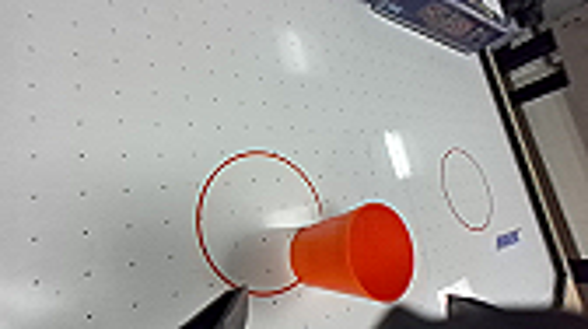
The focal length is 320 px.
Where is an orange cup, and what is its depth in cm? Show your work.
Location: (358, 260)
Edge pixels: (292, 252), (411, 252)
Apparent span = 411 − 292 = 119 px
Actual span ≈ 9.9 cm
Distance = focal length × actual span / apparent span = 320 × 9.9 / 119 = 26.6 cm
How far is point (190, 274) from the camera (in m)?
0.24
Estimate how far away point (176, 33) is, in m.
0.29
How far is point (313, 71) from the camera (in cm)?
37.6
